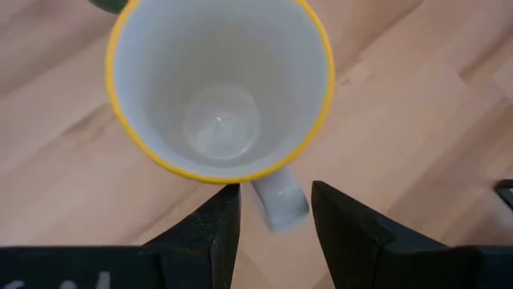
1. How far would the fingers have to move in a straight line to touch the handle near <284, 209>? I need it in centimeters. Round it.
around 1 cm
